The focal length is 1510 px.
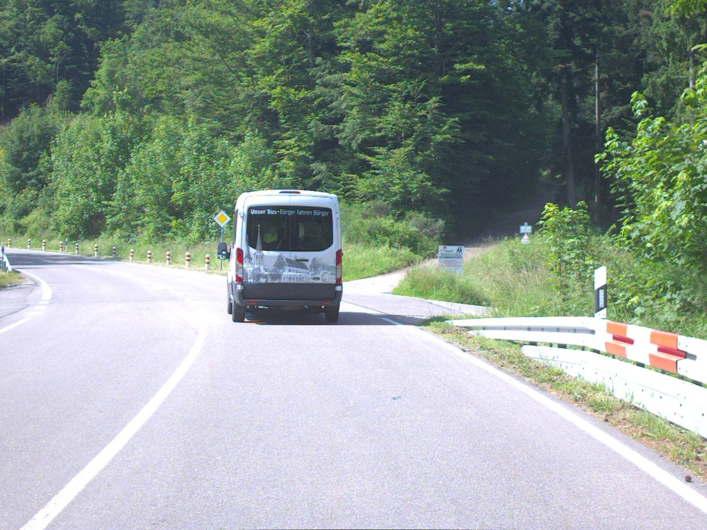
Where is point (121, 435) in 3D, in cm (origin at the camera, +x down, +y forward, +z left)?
(133, 1188, 182)

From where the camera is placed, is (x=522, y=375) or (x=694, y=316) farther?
(x=694, y=316)

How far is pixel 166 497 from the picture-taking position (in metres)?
8.97

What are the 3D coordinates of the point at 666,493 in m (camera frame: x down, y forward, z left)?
(1.36, 9.11, -1.88)

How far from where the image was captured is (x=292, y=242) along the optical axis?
26.9 meters

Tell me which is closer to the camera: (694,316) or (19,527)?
(19,527)

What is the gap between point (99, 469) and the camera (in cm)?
1009

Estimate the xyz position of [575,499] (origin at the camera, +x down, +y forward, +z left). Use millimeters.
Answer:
(1375, 8928, -1313)

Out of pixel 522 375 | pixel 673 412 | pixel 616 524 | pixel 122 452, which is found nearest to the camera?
pixel 616 524

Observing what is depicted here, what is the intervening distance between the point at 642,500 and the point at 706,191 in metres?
10.4

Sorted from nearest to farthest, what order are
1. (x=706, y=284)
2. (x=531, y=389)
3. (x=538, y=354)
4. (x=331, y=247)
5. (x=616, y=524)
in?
1. (x=616, y=524)
2. (x=531, y=389)
3. (x=706, y=284)
4. (x=538, y=354)
5. (x=331, y=247)

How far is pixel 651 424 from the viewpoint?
1211 centimetres

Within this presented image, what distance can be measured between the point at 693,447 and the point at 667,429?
857 millimetres

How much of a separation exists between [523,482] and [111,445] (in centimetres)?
332

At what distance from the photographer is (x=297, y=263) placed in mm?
26951

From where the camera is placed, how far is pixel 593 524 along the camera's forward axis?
26.8ft

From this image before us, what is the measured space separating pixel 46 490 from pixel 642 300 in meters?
14.5

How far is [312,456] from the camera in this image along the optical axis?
10606mm

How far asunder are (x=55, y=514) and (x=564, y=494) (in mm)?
3029

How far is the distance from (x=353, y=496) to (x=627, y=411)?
15.6ft

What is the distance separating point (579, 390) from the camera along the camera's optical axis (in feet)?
48.9

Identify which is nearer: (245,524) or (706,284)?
(245,524)

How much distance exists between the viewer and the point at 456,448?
1112 cm
